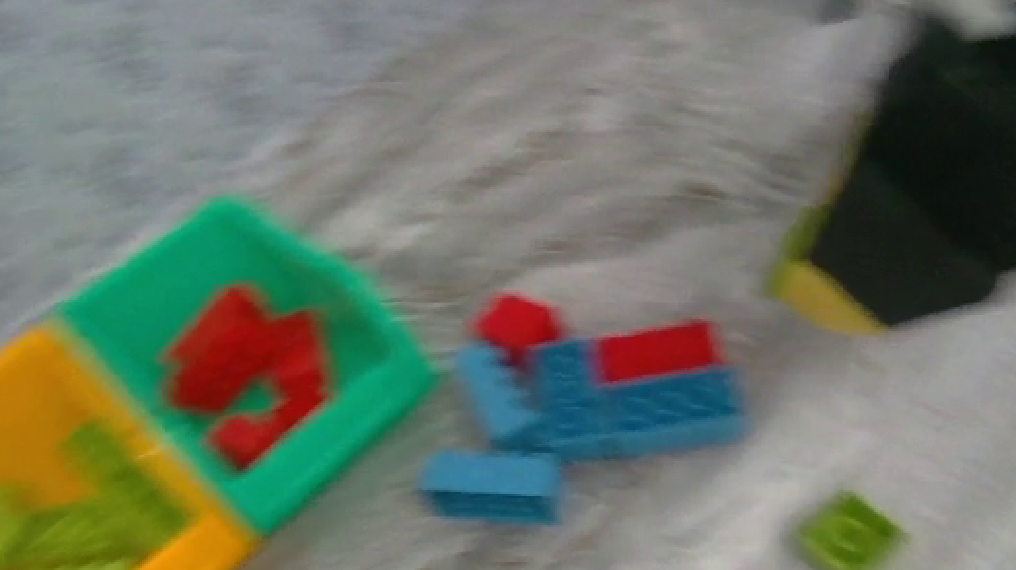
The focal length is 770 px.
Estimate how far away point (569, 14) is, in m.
0.659
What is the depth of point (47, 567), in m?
0.380
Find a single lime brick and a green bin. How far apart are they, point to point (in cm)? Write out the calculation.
Single lime brick: at (847, 539), depth ~ 31.9 cm
Green bin: at (337, 436), depth ~ 37.7 cm
Offset across the image ~ 23.4 cm
Depth offset = 37.7 - 31.9 = 5.8 cm
Straight-line distance = sqrt(offset across the image**2 + depth offset**2) = sqrt(23.4**2 + 5.8**2) = 24.1 cm
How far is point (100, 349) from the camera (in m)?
0.386
